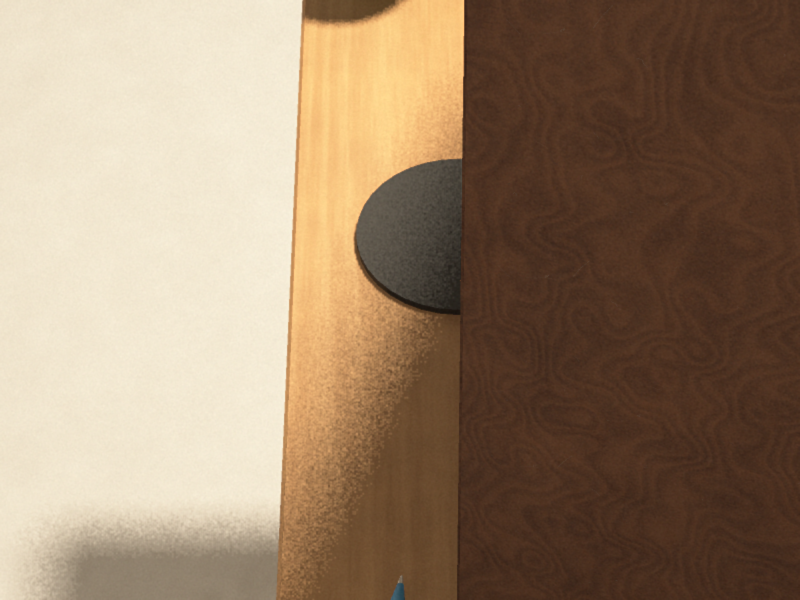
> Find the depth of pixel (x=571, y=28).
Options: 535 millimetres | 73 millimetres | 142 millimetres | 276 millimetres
535 millimetres
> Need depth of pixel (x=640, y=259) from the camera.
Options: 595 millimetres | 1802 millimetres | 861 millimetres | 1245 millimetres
595 millimetres
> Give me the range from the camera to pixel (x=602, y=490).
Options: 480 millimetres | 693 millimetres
693 millimetres
